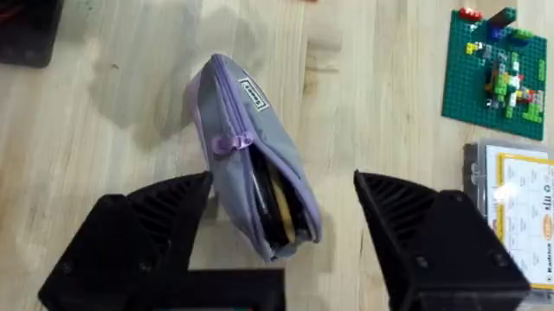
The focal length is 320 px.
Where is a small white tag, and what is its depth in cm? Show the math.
Position in the image: (260, 104)
Endpoints: (242, 78), (263, 108)
Size in pixels = sqrt((263 - 242)^2 + (108 - 78)^2) = 37 px
Actual size ≈ 3.6 cm
Depth = focal length * actual size / size in pixels = 320 * 3.6 / 37 = 31.1 cm
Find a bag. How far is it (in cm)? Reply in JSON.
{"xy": [253, 139], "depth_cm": 28.4}
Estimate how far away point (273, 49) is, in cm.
40.1
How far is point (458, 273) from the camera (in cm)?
12.3
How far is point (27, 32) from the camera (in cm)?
34.2
